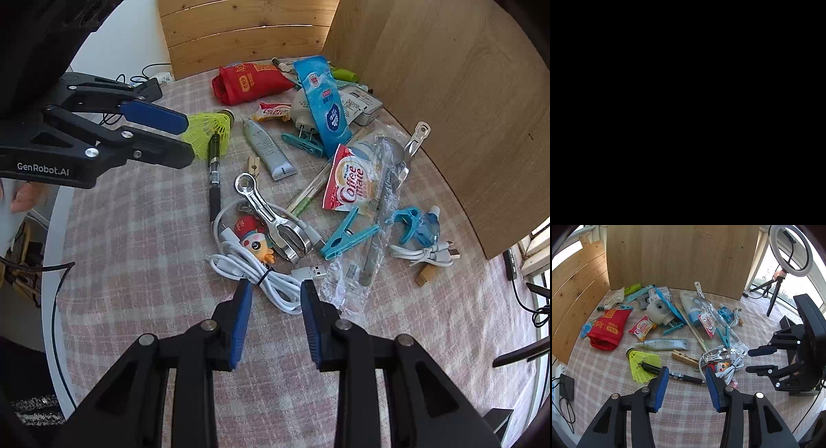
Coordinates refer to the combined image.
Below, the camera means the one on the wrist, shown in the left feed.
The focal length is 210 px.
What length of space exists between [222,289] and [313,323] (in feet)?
0.343

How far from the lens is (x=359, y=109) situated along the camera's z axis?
0.236 m

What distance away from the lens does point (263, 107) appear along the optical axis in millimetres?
272

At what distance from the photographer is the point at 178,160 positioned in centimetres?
12.1

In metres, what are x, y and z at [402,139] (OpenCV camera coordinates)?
(0.163, -0.116, 0.218)

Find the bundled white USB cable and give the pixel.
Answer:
[261,276]

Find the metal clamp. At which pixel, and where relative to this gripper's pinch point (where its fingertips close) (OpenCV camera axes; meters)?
(271, 220), offset (-0.004, -0.044, 0.049)

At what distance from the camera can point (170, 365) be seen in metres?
0.063

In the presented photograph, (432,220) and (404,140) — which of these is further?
(404,140)

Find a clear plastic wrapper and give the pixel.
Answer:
(347, 276)

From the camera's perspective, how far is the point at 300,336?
0.151 meters

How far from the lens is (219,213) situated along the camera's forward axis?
7.58 inches

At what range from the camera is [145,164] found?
234 mm

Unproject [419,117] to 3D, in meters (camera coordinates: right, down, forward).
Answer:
(0.212, -0.166, 0.226)

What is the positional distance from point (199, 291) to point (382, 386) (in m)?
0.181

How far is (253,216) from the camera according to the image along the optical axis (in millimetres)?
187

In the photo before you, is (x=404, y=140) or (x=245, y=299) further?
(x=404, y=140)

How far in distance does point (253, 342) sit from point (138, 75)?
0.571 meters

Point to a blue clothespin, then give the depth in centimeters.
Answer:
(347, 234), 17.1 centimeters

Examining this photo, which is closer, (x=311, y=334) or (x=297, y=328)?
(x=311, y=334)

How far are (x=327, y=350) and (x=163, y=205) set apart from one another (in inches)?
8.20
